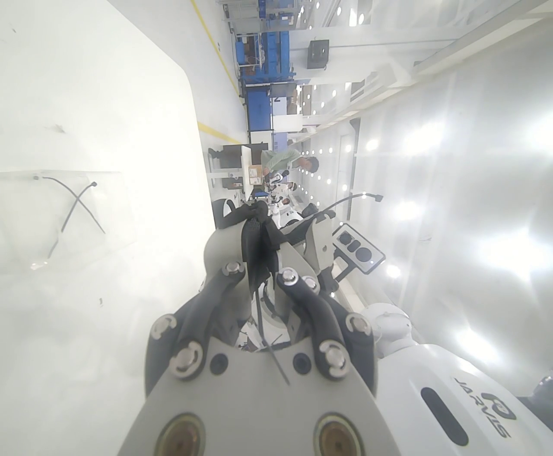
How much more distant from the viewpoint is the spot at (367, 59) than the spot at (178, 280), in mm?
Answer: Seen from the camera, the spot at (367, 59) lies further off than the spot at (178, 280) by about 3733 mm.
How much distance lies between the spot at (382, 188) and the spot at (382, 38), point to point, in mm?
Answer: Straight-line distance, the spot at (382, 188) to the spot at (382, 38): 3023 mm.
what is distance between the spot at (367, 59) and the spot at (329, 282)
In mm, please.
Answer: In the real scene, the spot at (367, 59) and the spot at (329, 282) are separated by 5852 mm, point to point.
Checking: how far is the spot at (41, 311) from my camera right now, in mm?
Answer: The spot at (41, 311) appears at a camera distance of 187 mm.
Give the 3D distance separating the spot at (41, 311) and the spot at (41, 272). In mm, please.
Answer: From the spot at (41, 311) to the spot at (41, 272) it is 37 mm.
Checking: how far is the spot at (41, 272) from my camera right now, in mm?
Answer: The range from the camera to the spot at (41, 272) is 190 mm.
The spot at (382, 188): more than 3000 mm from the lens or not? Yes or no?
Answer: yes
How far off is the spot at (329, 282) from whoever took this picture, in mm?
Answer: In camera coordinates, the spot at (329, 282) has a depth of 163 mm.
